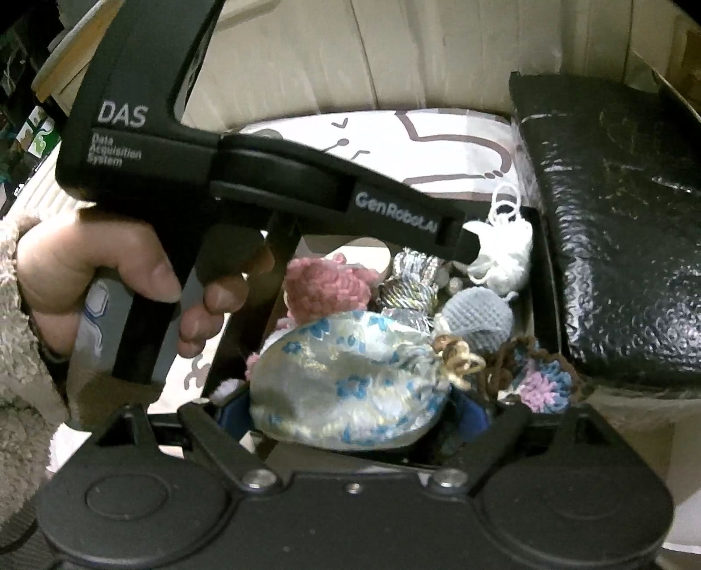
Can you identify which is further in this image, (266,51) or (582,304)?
(266,51)

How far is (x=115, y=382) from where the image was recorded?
4.00 inches

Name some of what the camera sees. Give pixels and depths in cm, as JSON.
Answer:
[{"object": "box", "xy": [541, 245], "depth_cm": 18.7}, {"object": "floral satin pouch", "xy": [345, 381], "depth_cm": 11.4}, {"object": "knitted ball", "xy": [479, 317], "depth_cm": 18.1}, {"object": "padded package", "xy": [621, 228], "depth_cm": 15.6}, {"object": "yarn ball", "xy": [503, 250], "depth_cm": 19.1}]

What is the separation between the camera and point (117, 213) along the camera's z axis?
8.2 cm

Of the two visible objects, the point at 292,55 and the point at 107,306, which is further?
the point at 292,55

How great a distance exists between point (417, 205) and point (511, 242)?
126mm

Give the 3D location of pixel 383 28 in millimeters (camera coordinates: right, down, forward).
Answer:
(33, -337, 293)

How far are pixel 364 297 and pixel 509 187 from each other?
0.704 feet

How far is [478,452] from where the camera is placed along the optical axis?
0.063 metres

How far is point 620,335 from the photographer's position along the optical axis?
0.135 m

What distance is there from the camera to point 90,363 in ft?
0.303

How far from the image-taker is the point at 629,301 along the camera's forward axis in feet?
0.455

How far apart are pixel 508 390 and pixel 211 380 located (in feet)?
0.545

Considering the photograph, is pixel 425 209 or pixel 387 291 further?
pixel 387 291

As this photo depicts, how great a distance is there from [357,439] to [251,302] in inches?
5.64

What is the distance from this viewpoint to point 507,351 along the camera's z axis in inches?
6.35

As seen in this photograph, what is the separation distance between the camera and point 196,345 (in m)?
0.126

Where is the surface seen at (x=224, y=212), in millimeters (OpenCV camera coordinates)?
(-45, -31, 101)
